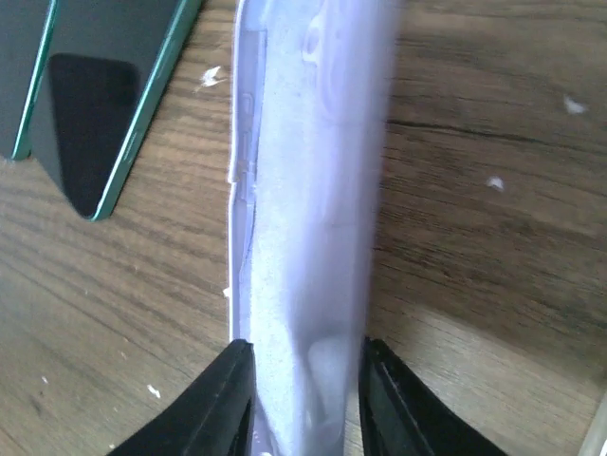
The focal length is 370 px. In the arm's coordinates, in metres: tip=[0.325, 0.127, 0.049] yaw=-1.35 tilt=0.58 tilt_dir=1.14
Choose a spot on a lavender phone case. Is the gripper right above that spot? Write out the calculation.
Lavender phone case: pixel (313, 59)
Spot straight below the gripper: (339, 333)
Error right in the image ≈ -0.008 m
Error up in the image ≈ 0.082 m
Image right, in the arm's axes = (cos(yaw), sin(yaw)) = (cos(-1.35), sin(-1.35)) = (0.219, -0.976)
Image up, in the arm's axes = (-sin(yaw), cos(yaw)) = (0.976, 0.219)
Move = error right × image right + error up × image up = -0.008 × (0.219, -0.976) + 0.082 × (0.976, 0.219) = (0.078, 0.026) m
New position = tip + move = (0.325, 0.127) + (0.078, 0.026) = (0.403, 0.153) m
Distance to move = √(0.078² + 0.026²) = 0.082 m
Lined up (within 0.02 m)? 0.082 ≥ 0.02, so no
